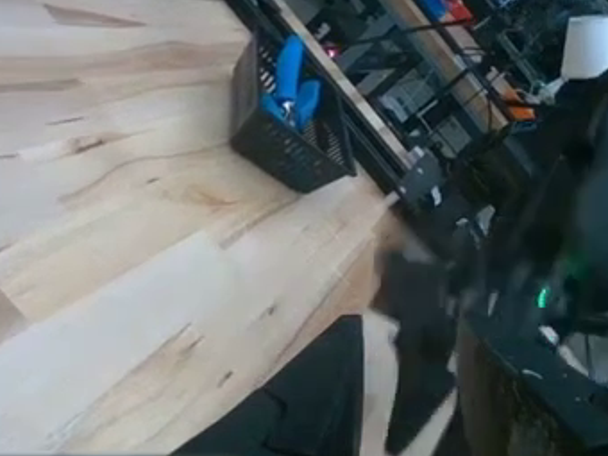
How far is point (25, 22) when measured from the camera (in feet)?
1.34

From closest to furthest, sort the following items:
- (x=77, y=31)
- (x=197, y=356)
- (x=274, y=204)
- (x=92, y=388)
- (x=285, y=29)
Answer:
(x=92, y=388) → (x=197, y=356) → (x=77, y=31) → (x=274, y=204) → (x=285, y=29)

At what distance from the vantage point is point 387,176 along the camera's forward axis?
0.69 m

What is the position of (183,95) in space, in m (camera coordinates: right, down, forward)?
(-0.099, -0.110, 0.497)

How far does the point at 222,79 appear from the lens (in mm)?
566

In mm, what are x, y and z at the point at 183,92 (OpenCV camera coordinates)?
(-99, -114, 499)

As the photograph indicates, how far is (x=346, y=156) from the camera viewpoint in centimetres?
53.2

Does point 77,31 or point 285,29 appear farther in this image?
point 285,29

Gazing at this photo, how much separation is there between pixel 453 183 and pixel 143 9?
37.5 cm

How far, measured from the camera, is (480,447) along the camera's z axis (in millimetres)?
89

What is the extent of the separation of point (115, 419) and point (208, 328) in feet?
0.29

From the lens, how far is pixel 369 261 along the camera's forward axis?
556 mm

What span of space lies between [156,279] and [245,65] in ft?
0.88

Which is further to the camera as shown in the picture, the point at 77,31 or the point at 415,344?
the point at 77,31

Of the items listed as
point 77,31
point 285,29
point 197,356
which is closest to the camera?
point 197,356

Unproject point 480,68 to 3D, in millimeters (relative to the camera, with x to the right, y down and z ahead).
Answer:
(602, -543, 1927)

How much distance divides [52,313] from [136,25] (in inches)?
12.21

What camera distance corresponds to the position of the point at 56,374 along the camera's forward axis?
270 mm

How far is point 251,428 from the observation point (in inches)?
2.51

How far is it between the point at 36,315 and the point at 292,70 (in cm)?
34.3

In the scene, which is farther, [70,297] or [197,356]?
[197,356]

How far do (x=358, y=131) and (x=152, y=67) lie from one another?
291mm

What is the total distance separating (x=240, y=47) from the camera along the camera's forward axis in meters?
0.64
